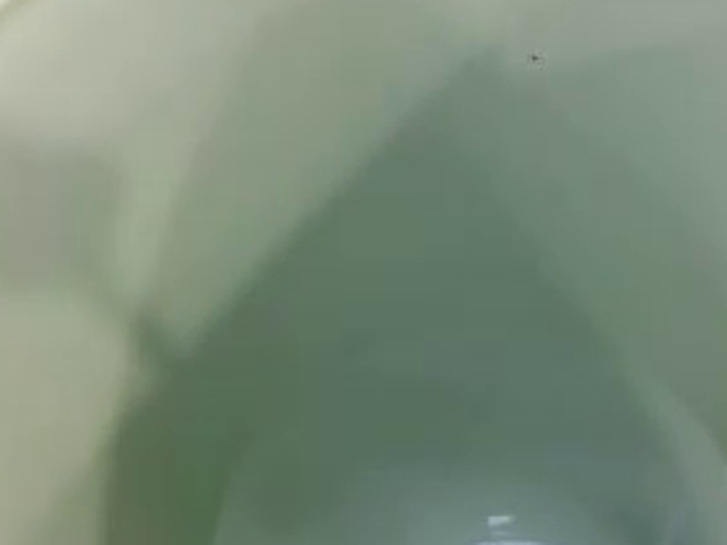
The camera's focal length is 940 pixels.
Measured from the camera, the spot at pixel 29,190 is 0.106 m away.
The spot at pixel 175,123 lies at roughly 0.115 m from the camera.
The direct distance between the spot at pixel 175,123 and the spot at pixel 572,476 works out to 0.092 m.
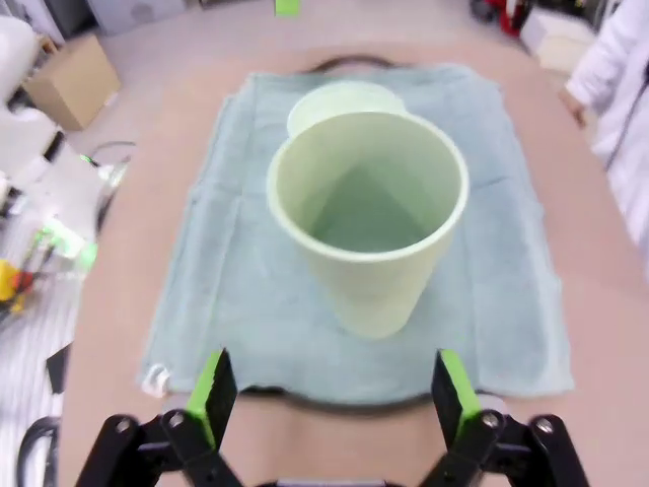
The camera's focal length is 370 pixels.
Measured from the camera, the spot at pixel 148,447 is 0.083 m away.
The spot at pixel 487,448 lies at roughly 0.078 m from the camera.
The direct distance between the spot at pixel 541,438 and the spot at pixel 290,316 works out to 0.238 m.
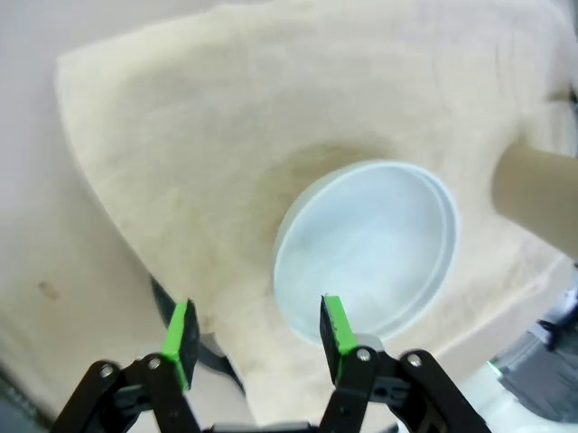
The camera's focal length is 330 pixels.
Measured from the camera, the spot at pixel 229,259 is 0.191 m away.
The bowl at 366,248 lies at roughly 0.197 m from the camera.
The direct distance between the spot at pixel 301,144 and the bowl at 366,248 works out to 0.074 m.
